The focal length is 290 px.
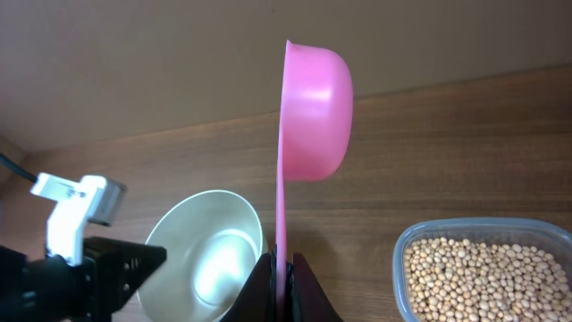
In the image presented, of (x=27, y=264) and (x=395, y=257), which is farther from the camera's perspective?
(x=395, y=257)

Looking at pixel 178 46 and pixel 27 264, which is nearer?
pixel 27 264

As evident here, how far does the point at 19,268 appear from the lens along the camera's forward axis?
0.22 metres

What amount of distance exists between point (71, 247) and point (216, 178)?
31.4cm

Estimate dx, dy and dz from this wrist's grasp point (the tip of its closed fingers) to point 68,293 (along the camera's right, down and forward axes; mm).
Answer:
(-176, 75, 141)

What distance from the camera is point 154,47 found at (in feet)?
1.70

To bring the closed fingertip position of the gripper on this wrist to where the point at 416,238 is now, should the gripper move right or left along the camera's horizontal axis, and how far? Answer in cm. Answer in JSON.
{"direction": "right", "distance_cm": 14.0}

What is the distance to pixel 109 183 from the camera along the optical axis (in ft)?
0.87

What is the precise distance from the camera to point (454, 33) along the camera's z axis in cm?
43.2

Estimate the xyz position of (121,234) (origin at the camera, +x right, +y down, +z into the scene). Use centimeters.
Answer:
(-30.3, 14.0, 54.3)

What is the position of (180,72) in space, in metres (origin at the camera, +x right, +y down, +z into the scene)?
(-0.198, -0.168, 0.557)

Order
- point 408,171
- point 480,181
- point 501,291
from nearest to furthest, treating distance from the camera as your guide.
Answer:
point 501,291, point 480,181, point 408,171

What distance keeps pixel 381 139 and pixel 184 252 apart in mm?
351

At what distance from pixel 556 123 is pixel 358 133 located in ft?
0.88

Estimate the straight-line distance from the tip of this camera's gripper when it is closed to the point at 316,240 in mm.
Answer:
329

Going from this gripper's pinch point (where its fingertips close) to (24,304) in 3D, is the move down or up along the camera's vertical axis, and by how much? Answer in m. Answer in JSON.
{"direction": "down", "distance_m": 0.071}

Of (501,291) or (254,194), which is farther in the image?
(254,194)

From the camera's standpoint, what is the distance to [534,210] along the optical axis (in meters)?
0.34

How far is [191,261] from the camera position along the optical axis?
1.350ft

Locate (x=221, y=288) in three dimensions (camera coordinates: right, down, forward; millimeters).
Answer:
(-80, 167, 376)

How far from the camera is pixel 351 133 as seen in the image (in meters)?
0.51

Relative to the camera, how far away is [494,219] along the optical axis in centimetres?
28.3

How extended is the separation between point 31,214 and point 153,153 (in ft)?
1.09

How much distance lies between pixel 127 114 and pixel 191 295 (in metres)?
0.48

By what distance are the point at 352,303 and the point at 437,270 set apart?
4.46 inches

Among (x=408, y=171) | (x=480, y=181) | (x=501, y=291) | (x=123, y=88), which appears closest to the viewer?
(x=501, y=291)

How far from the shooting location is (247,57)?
1.674 ft
